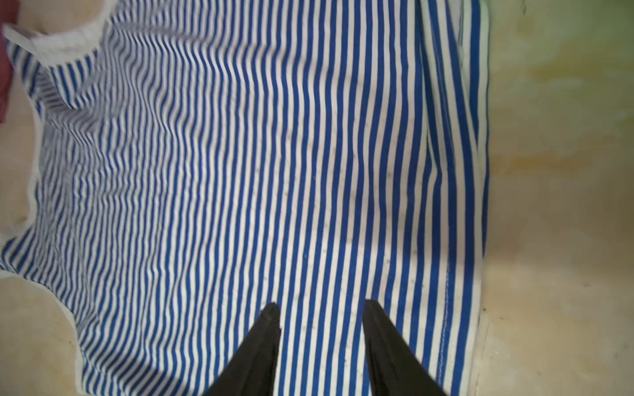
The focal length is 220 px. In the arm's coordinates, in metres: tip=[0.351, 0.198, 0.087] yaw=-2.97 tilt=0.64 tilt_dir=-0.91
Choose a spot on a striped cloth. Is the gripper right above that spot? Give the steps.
Striped cloth: at (240, 171)
Spot straight below the gripper: (349, 276)
Error right in the image ≈ -0.093 m
Error up in the image ≈ 0.076 m
Image right, in the arm's axes = (cos(yaw), sin(yaw)) = (cos(-2.97), sin(-2.97)) = (-0.985, -0.171)
Image up, in the arm's axes = (-sin(yaw), cos(yaw)) = (0.171, -0.985)
Move = error right × image right + error up × image up = -0.093 × (-0.985, -0.171) + 0.076 × (0.171, -0.985) = (0.105, -0.059) m
Target = tip + move = (0.351, 0.198) + (0.105, -0.059) = (0.456, 0.139) m
Length of the move = √(0.105² + (-0.059)²) = 0.120 m
Lined up (within 0.02 m)? 0.120 ≥ 0.02, so no
